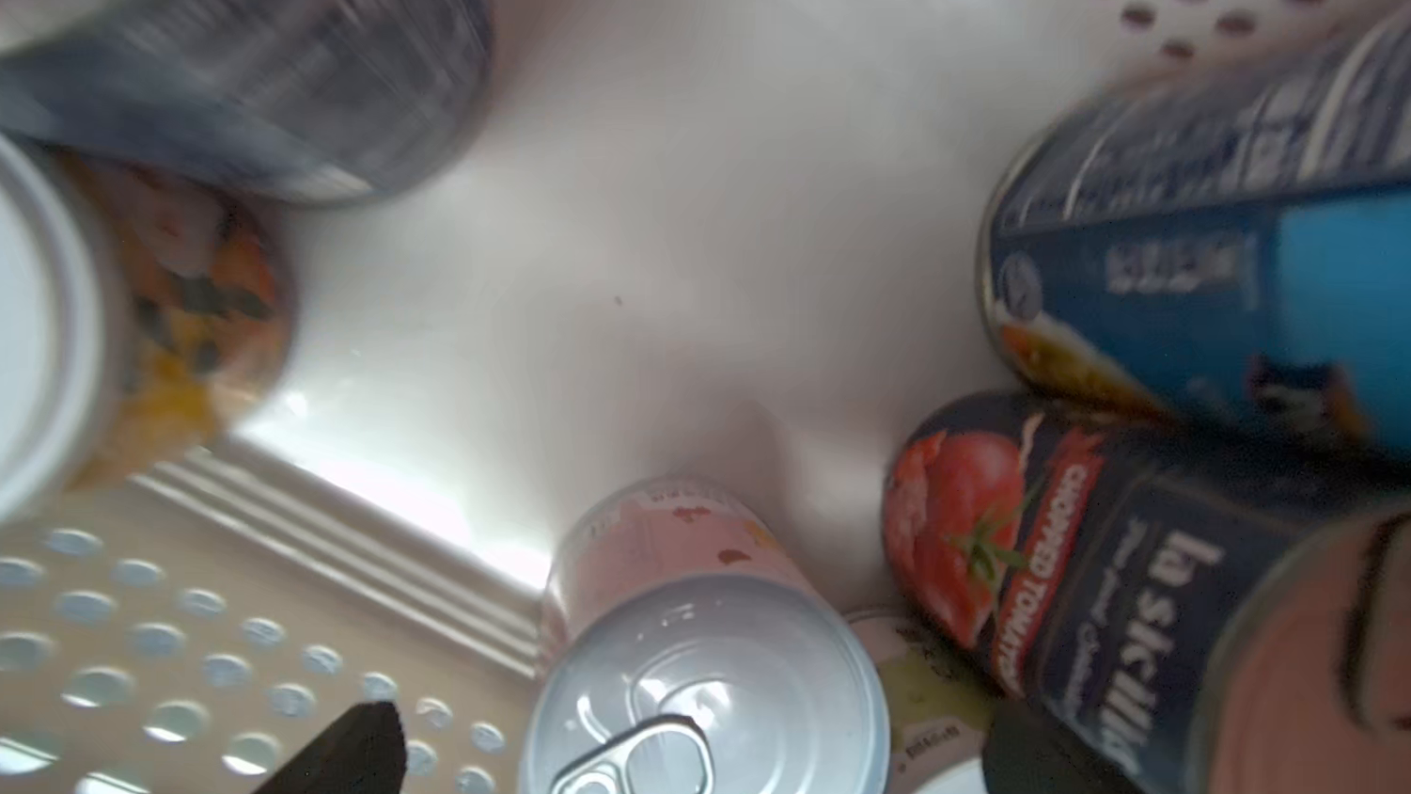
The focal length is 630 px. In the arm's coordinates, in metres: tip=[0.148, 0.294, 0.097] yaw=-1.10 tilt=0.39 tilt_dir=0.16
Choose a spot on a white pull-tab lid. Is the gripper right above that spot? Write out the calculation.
White pull-tab lid: pixel (705, 754)
Going straight down, the gripper lands at: (672, 654)
Gap right in the image ≈ 0.006 m
Gap up in the image ≈ -0.019 m
Image right, in the arm's axes = (cos(yaw), sin(yaw)) = (cos(-1.10), sin(-1.10)) = (0.454, -0.891)
Image up, in the arm's axes = (-sin(yaw), cos(yaw)) = (0.891, 0.454)
Move = gap right * image right + gap up * image up = 0.006 * (0.454, -0.891) + (-0.019) * (0.891, 0.454) = (-0.014, -0.014) m
New position = tip + move = (0.148, 0.294) + (-0.014, -0.014) = (0.134, 0.280) m
Length of the move = sqrt((-0.014)^2 + (-0.014)^2) = 0.01980 m
Lined up (within 0.02 m)? 0.01980 < 0.02, so yes
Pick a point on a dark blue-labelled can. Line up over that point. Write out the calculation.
Dark blue-labelled can: pixel (1293, 245)
Going straight down, the gripper lands at: (672, 654)
Gap right in the image ≈ 0.099 m
Gap up in the image ≈ 0.071 m
Image right, in the arm's axes = (cos(yaw), sin(yaw)) = (cos(-1.10), sin(-1.10)) = (0.454, -0.891)
Image up, in the arm's axes = (-sin(yaw), cos(yaw)) = (0.891, 0.454)
Move = gap right * image right + gap up * image up = 0.099 * (0.454, -0.891) + 0.071 * (0.891, 0.454) = (0.108, -0.056) m
New position = tip + move = (0.148, 0.294) + (0.108, -0.056) = (0.256, 0.238) m
Length of the move = sqrt(0.108^2 + (-0.056)^2) = 0.122 m
Lined up to begin with (within 0.02 m)? 0.122 >= 0.02, so no
